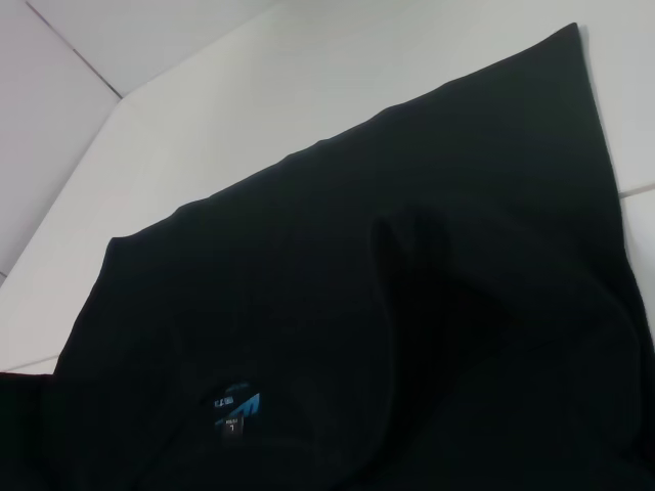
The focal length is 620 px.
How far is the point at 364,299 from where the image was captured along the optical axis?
0.407 m

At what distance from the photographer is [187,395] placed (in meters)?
0.454

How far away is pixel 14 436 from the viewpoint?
1.685 ft

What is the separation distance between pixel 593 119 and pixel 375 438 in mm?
236

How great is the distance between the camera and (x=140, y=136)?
0.911 m

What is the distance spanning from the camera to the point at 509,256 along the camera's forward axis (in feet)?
1.153

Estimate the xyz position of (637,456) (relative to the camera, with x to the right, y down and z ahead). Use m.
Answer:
(0.121, 0.084, 0.250)

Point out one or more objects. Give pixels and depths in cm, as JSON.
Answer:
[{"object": "shirt", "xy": [410, 257], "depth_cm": 39.6}]

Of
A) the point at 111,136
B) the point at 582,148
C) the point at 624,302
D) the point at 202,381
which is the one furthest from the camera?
the point at 111,136

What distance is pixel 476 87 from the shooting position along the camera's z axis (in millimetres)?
486

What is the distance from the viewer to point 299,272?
46.9 centimetres

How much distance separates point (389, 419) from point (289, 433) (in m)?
0.070

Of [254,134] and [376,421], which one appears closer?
[376,421]

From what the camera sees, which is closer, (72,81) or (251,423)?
(251,423)

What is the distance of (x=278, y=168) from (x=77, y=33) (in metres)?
0.586

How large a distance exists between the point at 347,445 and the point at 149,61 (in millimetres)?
849

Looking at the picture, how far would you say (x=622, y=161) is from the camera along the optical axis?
1.166ft

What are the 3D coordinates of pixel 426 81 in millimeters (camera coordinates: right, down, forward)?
(80, -145, 542)
